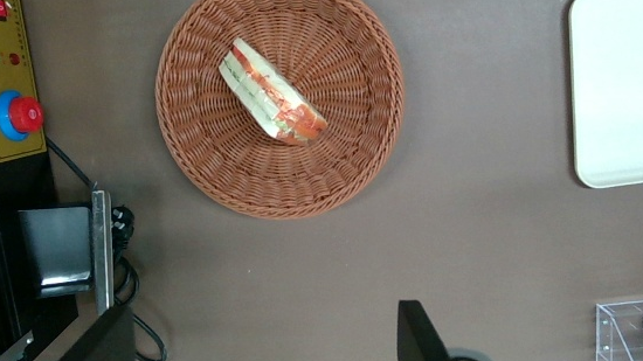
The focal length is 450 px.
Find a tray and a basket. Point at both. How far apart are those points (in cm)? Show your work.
Tray: at (642, 84), depth ≈ 60.7 cm
Basket: at (191, 131), depth ≈ 56.7 cm
Difference across the image ≈ 59.7 cm
Depth difference = 60.7 - 56.7 = 4.0 cm
Distance = sqrt(difference across the image^2 + depth difference^2) = sqrt(59.7^2 + 4.0^2) = 59.8 cm
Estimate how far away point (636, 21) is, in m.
0.595
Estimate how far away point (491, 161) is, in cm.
61.4
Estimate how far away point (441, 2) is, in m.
0.583
